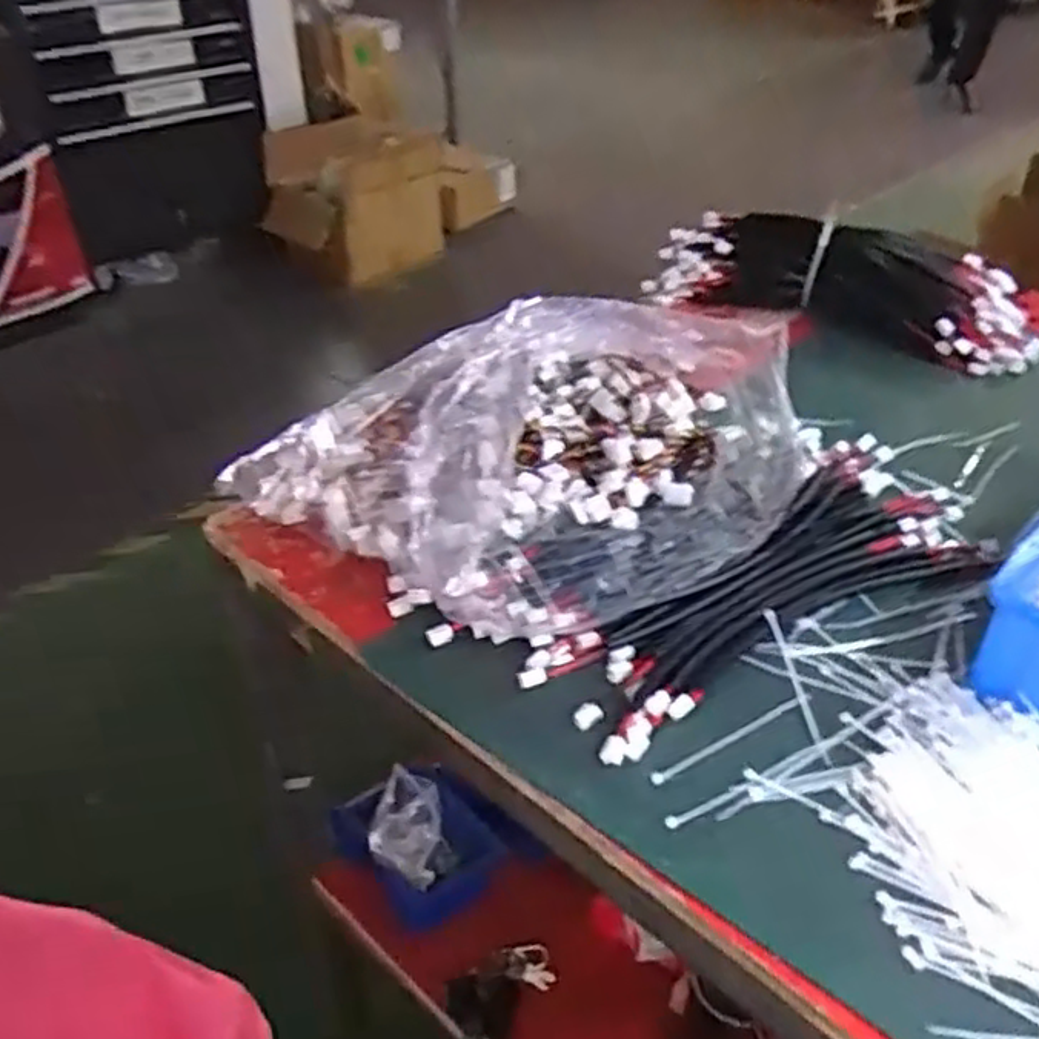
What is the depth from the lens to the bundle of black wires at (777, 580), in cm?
65.0
